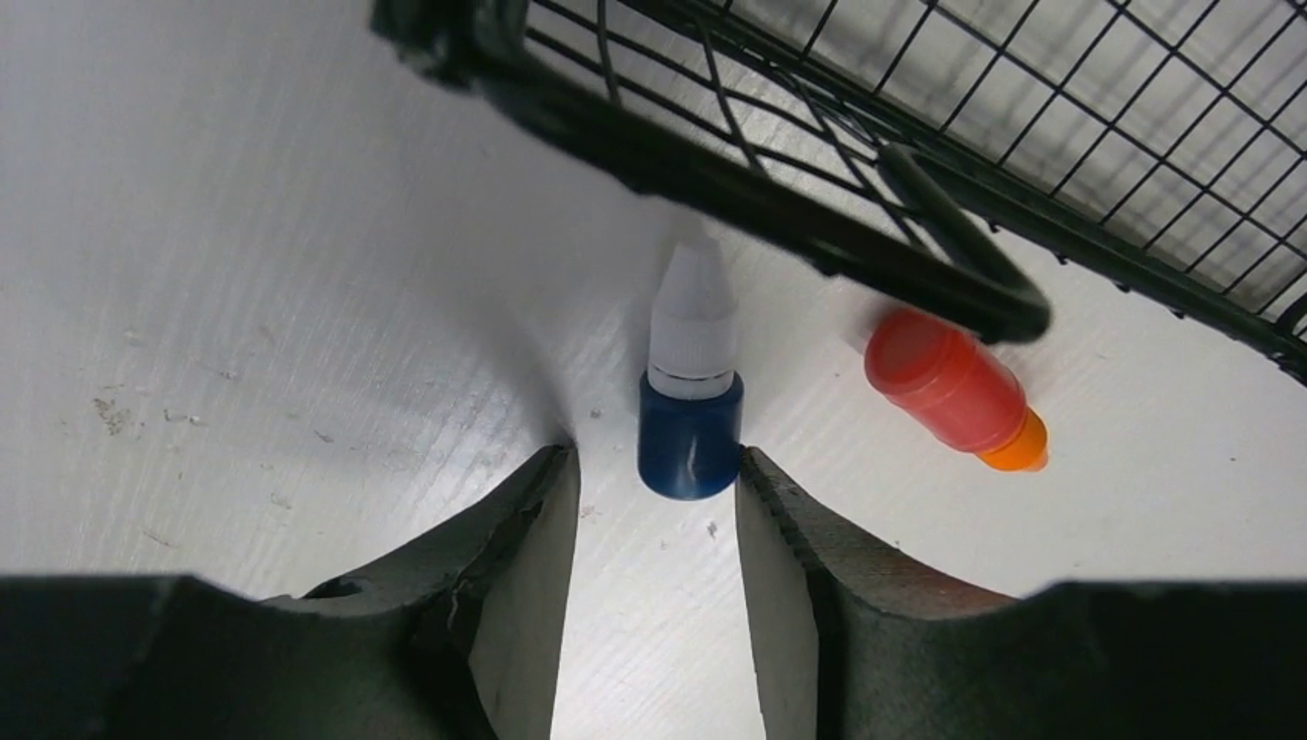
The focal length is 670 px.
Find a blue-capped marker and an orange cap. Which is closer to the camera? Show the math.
Blue-capped marker: at (692, 386), depth ≈ 12.8 cm
Orange cap: at (1022, 455), depth ≈ 15.4 cm
Comparison: 12.8 < 15.4
Closer: blue-capped marker
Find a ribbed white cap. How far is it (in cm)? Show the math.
Position in the image: (692, 324)
Edge pixels: (690, 397), (701, 228)
Size in the image = √((701 - 690)² + (397 - 228)²) = 169 px
Real size ≈ 3.2 cm
Depth = focal length × real size / size in the image = 670 × 3.2 / 169 = 12.7 cm
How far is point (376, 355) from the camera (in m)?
0.129
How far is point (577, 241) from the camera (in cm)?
12.1
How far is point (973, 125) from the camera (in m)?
0.117
